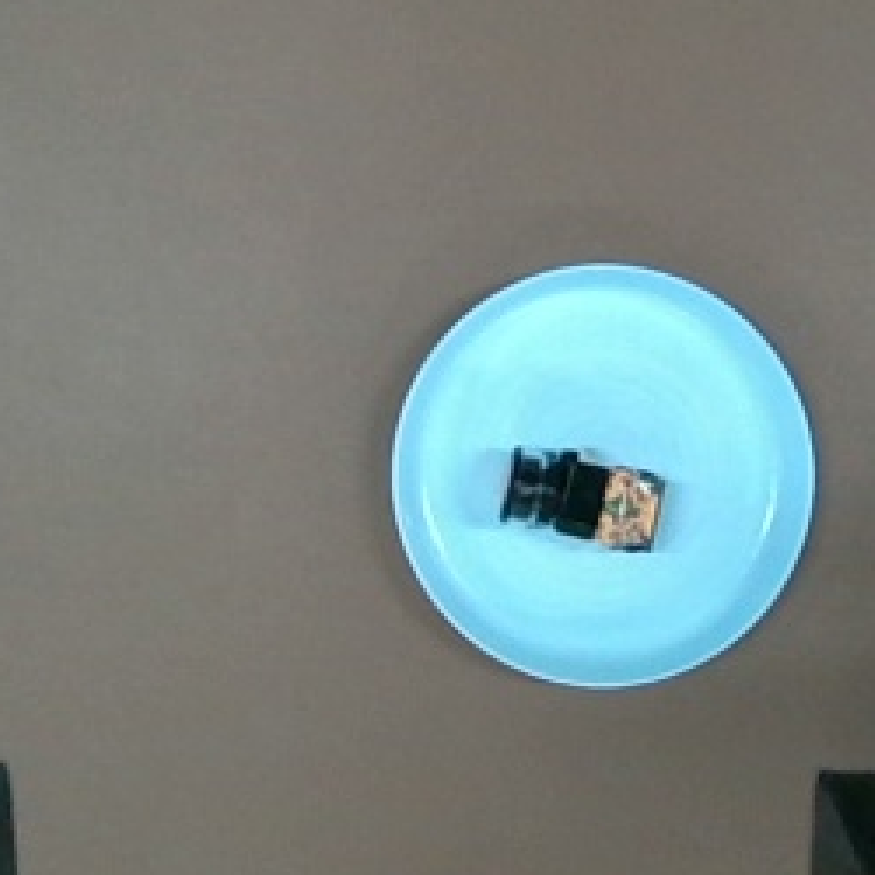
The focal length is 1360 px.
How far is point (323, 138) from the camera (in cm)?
62.0
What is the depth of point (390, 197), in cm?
62.0
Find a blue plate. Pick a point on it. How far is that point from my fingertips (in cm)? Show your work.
Where the fingertips would meet: pixel (412, 846), depth ≈ 16.4 cm
Blue plate: pixel (614, 362), depth ≈ 61.4 cm
Ahead = object depth − fingertip depth = 61.4 − 16.4 = 45.0 cm
Right of the fingertips ≈ 6.3 cm
Down from the fingertips ≈ -4.9 cm
Total distance = √(ahead² + right² + down²) = √(45.0² + 6.3² + (-4.9)²) = 45.7 cm
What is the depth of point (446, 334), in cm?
60.1
